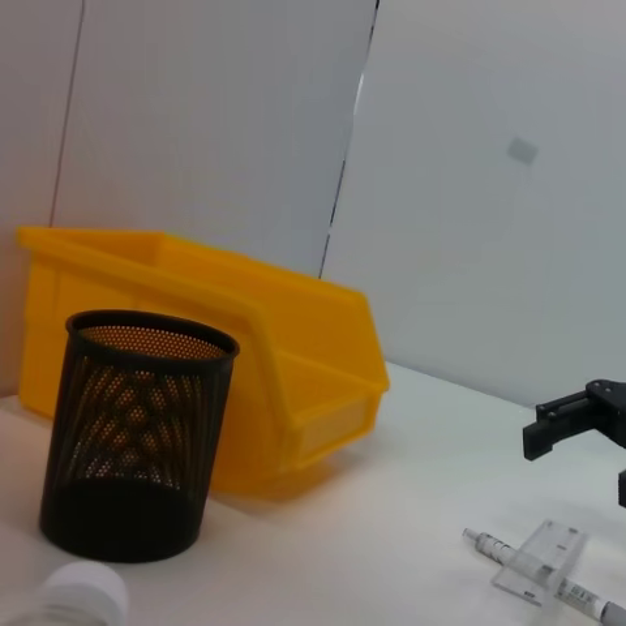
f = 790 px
Input: Guess the length of the pen holder. In centimeters, please.
Output: About 12.9 cm.
Input: What does the pen holder measure across? In centimeters, please.
Output: About 7.7 cm.
Input: The pen holder vs the ruler, which is nearer the lens?
Output: The pen holder.
